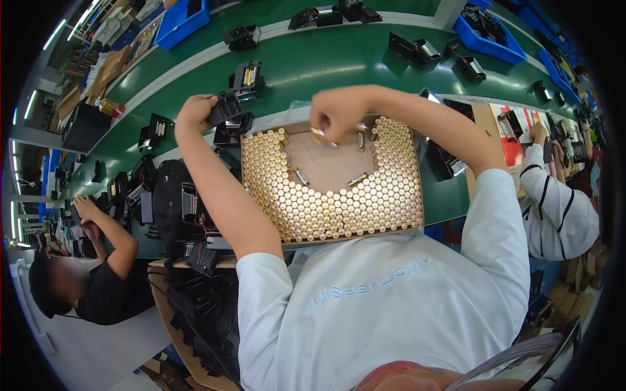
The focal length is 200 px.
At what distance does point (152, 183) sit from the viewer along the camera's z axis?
48.7 cm

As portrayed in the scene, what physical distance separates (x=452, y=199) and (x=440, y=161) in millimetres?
105

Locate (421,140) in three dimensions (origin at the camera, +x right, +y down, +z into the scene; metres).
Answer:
(0.260, -0.139, 0.398)

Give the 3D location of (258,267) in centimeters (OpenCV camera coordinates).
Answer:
(-7.4, 9.7, 26.9)

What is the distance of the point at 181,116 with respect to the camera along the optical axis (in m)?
0.294

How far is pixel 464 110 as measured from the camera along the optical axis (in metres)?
0.377

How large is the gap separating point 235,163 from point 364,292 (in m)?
0.402

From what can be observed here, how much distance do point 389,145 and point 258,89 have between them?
1.195 ft

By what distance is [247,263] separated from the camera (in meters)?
0.280

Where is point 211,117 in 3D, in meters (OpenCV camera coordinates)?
(-0.224, -0.188, 0.390)

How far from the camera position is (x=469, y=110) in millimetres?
373

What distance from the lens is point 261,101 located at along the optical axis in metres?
0.513

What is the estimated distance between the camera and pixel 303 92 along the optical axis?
50.0 cm

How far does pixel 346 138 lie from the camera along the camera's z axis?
45.1 centimetres

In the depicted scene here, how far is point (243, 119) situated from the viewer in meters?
0.447

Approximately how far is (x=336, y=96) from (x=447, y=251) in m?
0.305
